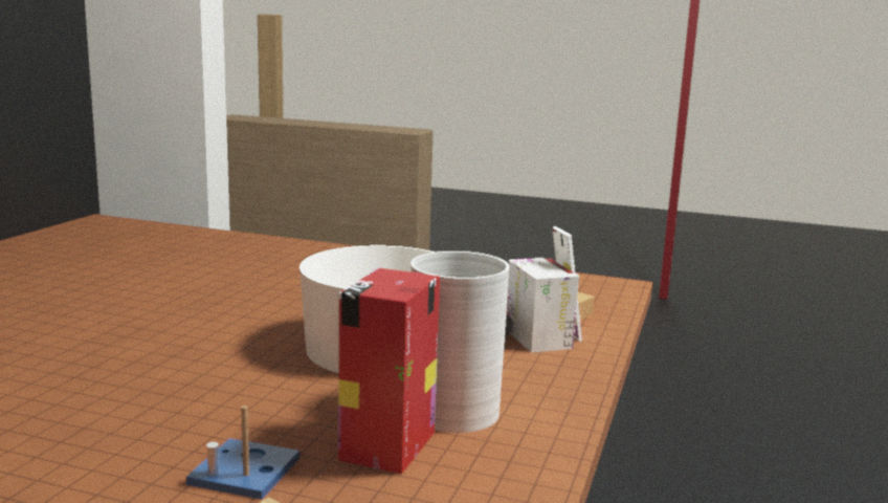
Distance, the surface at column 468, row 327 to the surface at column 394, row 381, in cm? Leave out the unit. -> 10
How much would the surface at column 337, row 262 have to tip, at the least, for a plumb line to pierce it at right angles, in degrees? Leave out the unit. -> 87
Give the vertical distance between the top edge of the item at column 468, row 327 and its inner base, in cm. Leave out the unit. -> 15
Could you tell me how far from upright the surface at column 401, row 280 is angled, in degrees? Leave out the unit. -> 90
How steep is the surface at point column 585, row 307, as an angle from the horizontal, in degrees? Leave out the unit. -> 90
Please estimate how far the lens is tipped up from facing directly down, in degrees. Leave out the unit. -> 75
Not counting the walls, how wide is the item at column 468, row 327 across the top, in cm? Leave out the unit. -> 9
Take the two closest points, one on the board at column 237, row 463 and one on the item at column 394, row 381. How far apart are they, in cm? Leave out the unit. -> 3
